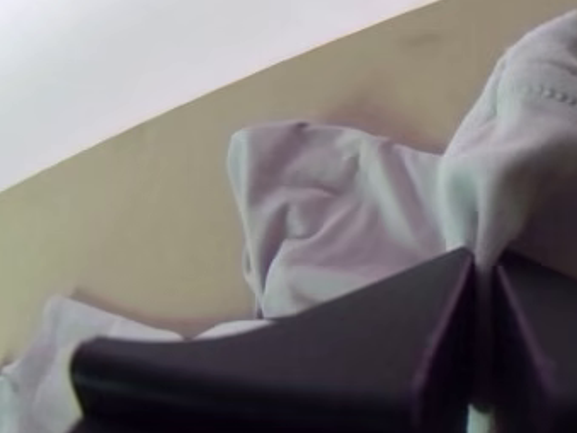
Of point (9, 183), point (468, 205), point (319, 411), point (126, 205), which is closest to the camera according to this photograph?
point (319, 411)

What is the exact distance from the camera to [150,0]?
0.493 meters

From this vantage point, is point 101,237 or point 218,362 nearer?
point 218,362

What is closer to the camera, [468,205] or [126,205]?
[468,205]

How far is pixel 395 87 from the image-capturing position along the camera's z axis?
0.420 m

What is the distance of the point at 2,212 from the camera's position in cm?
66.6

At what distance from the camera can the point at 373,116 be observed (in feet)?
1.370

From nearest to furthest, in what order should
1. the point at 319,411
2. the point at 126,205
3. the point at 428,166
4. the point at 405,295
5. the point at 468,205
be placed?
the point at 319,411 → the point at 405,295 → the point at 468,205 → the point at 428,166 → the point at 126,205

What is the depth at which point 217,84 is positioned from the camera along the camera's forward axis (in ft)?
1.872

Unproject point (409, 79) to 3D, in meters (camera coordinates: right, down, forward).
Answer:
(0.088, -0.101, 0.417)

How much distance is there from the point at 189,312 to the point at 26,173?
1.277 ft

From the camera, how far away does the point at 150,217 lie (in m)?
0.502

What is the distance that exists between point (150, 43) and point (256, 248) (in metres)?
0.262

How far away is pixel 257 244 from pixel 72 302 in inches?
9.27

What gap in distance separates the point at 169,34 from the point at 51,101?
17.2cm

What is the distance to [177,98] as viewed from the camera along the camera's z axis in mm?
587

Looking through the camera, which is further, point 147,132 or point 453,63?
point 147,132

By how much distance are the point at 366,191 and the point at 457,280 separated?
0.277 m

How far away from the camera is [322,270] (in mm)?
339

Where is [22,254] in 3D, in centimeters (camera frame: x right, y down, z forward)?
(-29.5, 5.2, 59.5)

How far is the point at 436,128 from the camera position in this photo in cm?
38.3

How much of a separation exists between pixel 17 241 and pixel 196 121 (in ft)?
0.882

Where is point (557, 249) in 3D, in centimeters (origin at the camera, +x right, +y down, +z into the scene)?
(5.0, 0.7, 10.1)
